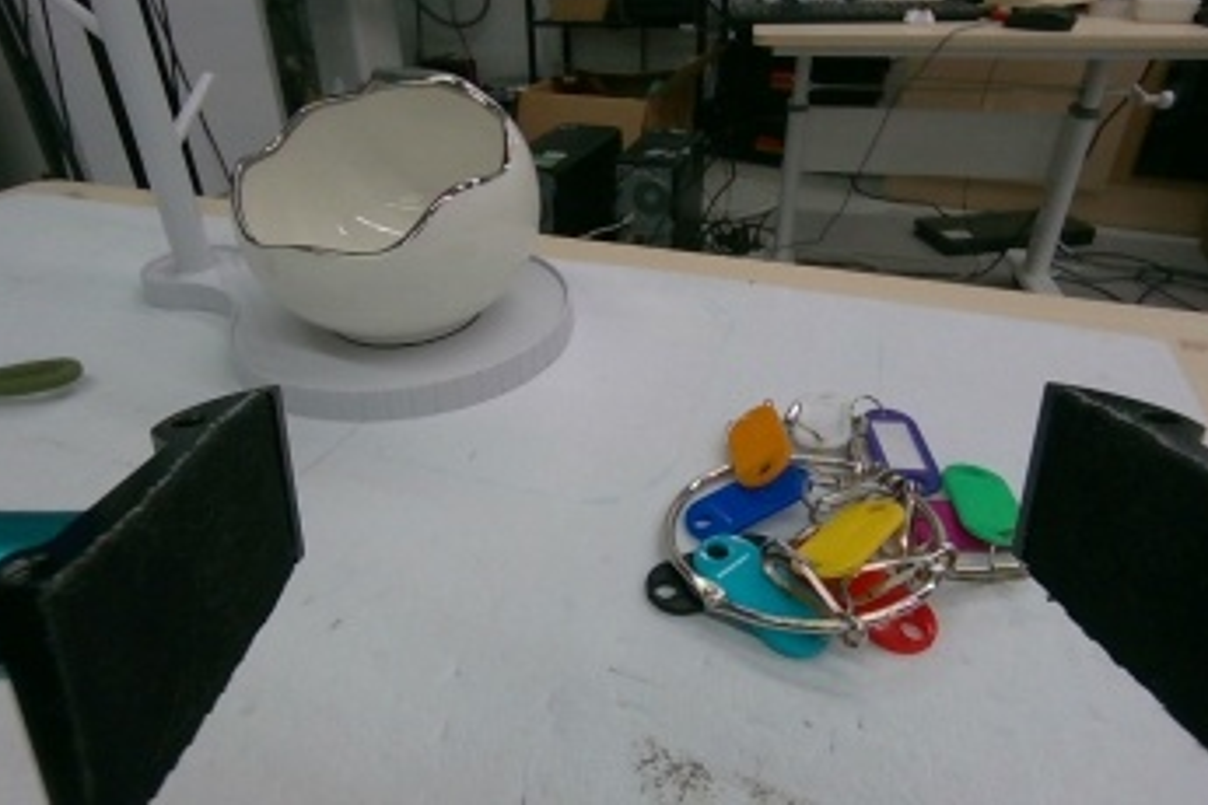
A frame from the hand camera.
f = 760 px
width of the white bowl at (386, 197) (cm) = 12.4
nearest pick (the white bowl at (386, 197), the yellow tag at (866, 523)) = yellow tag
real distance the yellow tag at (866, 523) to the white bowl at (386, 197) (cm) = 27.6
